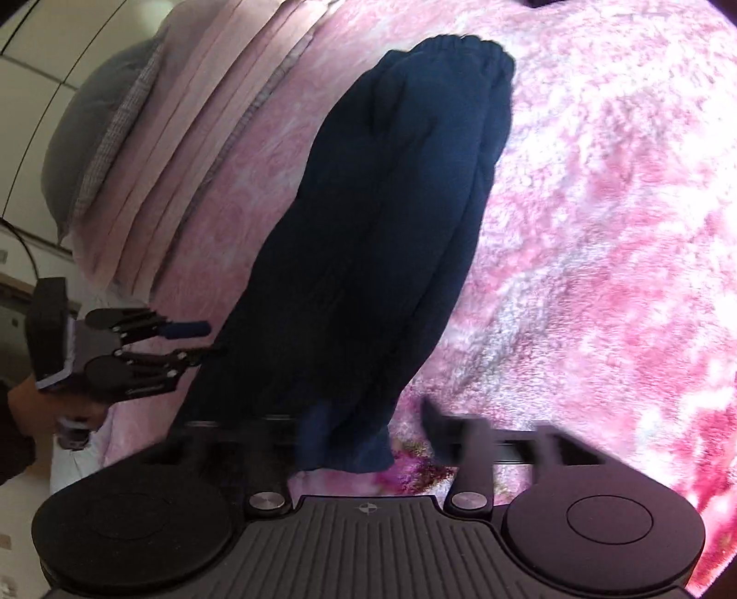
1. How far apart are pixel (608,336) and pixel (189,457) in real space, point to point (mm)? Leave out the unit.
176
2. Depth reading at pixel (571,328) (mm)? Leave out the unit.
151
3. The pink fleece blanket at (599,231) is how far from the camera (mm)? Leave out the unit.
153
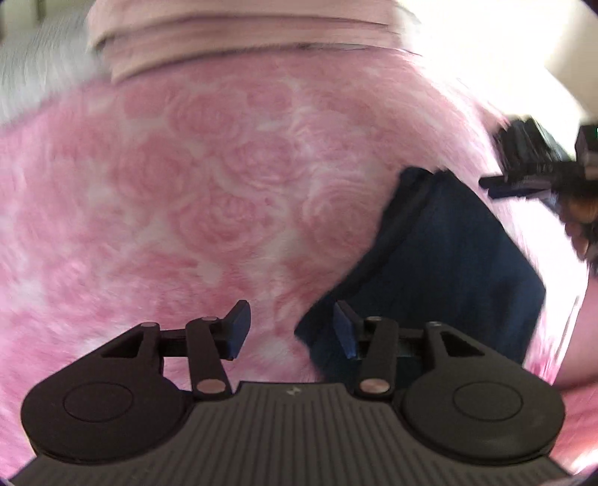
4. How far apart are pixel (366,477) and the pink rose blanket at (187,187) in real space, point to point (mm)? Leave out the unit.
325
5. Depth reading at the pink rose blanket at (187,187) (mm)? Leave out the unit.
305
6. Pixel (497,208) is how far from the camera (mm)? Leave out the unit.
401
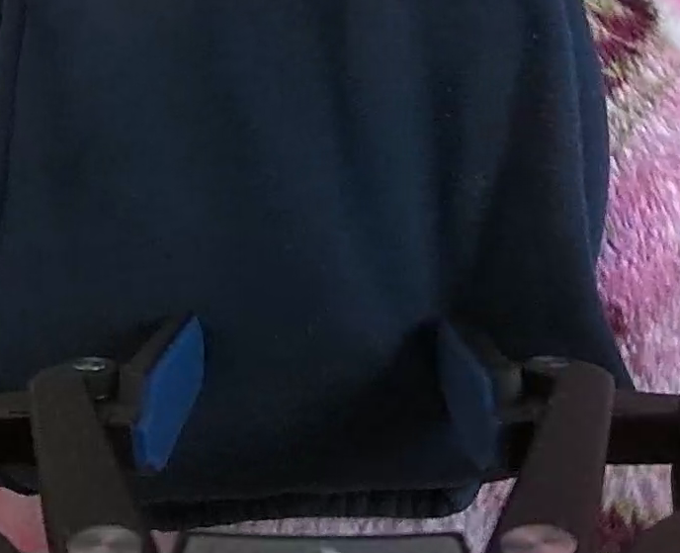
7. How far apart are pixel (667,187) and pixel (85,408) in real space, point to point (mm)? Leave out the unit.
157
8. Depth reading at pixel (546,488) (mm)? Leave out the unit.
75
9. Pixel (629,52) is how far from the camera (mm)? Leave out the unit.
197
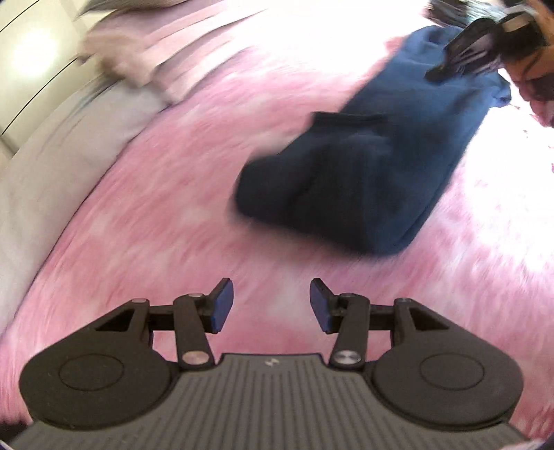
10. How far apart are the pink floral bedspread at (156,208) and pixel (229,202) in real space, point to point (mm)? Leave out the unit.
120
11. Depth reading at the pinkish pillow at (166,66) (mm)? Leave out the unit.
420
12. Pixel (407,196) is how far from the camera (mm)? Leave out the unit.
207
